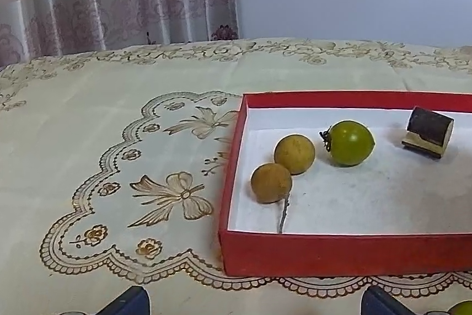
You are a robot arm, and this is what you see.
what is distance of the red tray near column 353, row 221 to the camera
(in cm) Roughly is fine. Return JSON. -> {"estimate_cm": 26}
What's the distance to the green round fruit near column 349, row 142 from the camera position? (in cm) Roughly is fine. Return JSON. -> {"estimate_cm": 30}
I'm curious how wide the green round fruit near column 349, row 142 is. (in cm) Roughly is fine. Return JSON. -> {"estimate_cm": 4}
